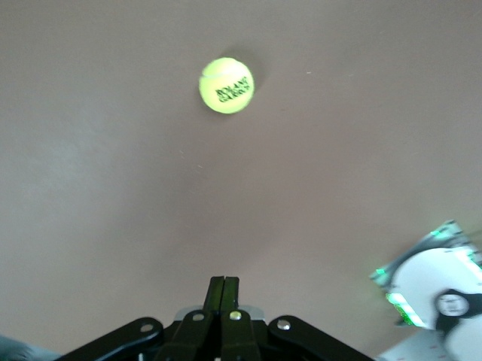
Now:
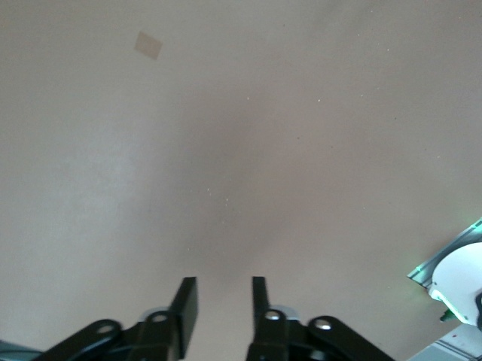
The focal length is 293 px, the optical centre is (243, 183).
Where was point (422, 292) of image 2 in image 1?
[381, 296]
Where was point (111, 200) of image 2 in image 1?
[70, 149]
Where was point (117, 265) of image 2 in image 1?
[65, 227]
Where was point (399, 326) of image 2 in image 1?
[355, 332]
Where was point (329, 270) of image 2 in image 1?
[294, 261]
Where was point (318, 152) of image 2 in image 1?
[299, 129]
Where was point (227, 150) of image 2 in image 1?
[206, 111]
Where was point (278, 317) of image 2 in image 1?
on the gripper
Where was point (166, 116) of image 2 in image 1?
[147, 61]
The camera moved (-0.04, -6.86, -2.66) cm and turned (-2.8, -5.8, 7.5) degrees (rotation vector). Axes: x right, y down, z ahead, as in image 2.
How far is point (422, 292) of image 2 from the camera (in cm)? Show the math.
Match in image 1: (381, 296)
Lens distortion: small
Without the rotation = (381, 296) rotated by (2.8, 5.8, -7.5) degrees = (430, 264)
Parallax in y = 264 - 292 = -28 px
Pixels from centre = 264 - 183 = 81 px
Depth = (focal length × move down - pixels from centre × move ahead) / parallax = (293 × (-6.86) - 81 × (-2.66)) / (-28) = (-2009.98 - (-215.46)) / (-28) = -1794.52 / (-28) = 64.1 cm
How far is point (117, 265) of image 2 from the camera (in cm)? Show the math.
Match in image 1: (65, 227)
Lens distortion: small
Without the rotation = (65, 227) rotated by (2.8, 5.8, -7.5) degrees = (110, 230)
Parallax in y = 230 - 265 = -35 px
Pixels from centre = 230 - 183 = 47 px
Depth = (focal length × move down - pixels from centre × move ahead) / parallax = (293 × (-6.86) - 47 × (-2.66)) / (-35) = (-2009.98 - (-125.02)) / (-35) = -1884.96 / (-35) = 53.9 cm
